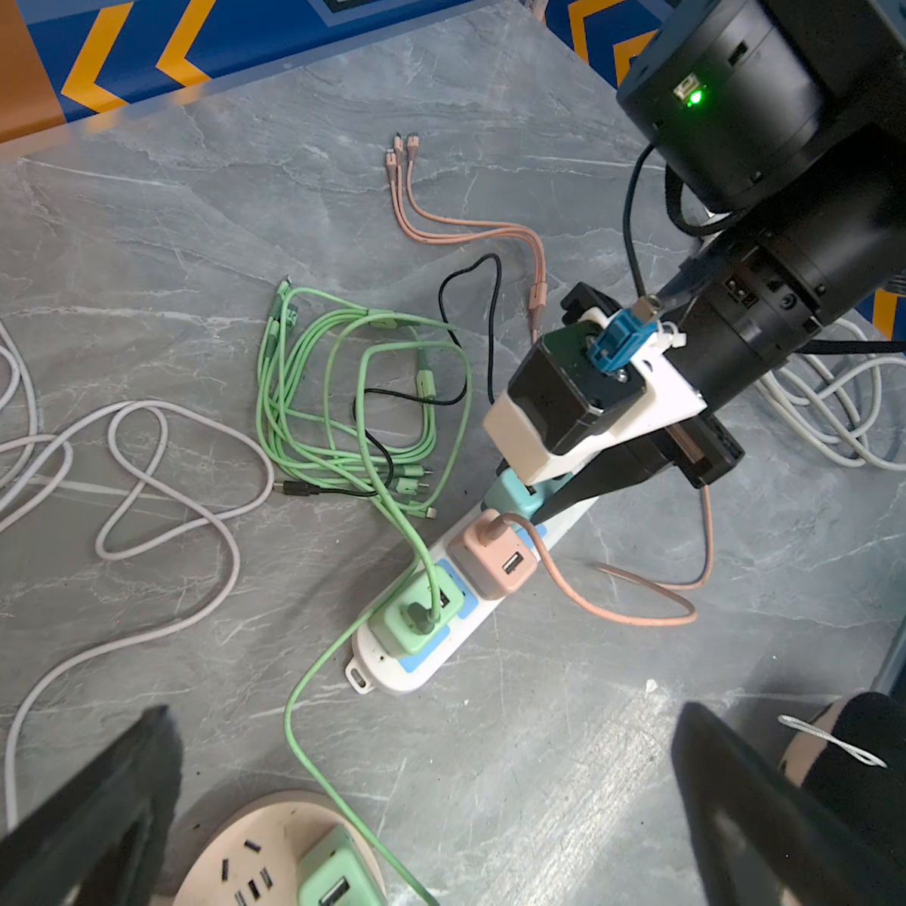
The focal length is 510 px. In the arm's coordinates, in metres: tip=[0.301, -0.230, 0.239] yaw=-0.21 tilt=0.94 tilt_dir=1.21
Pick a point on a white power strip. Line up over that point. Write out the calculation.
White power strip: pixel (374, 668)
Where the gripper would land: (345, 720)
Error right in the picture ≈ 0.014 m
Error up in the picture ≈ 0.024 m
Picture right, in the arm's axes = (cos(yaw), sin(yaw)) = (cos(-0.21), sin(-0.21)) = (0.978, -0.208)
Picture up, in the arm's axes = (-sin(yaw), cos(yaw)) = (0.208, 0.978)
Move = error right × picture right + error up × picture up = 0.014 × (0.978, -0.208) + 0.024 × (0.208, 0.978) = (0.019, 0.021) m
Target = tip + move = (0.301, -0.230) + (0.019, 0.021) = (0.320, -0.209) m
Length of the move = √(0.019² + 0.021²) = 0.028 m
Lined up already (within 0.02 m)? 0.028 ≥ 0.02, so no
